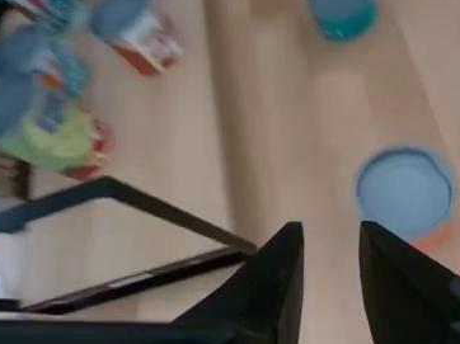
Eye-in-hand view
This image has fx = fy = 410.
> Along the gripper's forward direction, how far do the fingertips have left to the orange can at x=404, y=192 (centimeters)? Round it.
16 centimeters
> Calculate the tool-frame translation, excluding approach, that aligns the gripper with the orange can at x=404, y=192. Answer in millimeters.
right: 67 millimeters; down: 57 millimeters
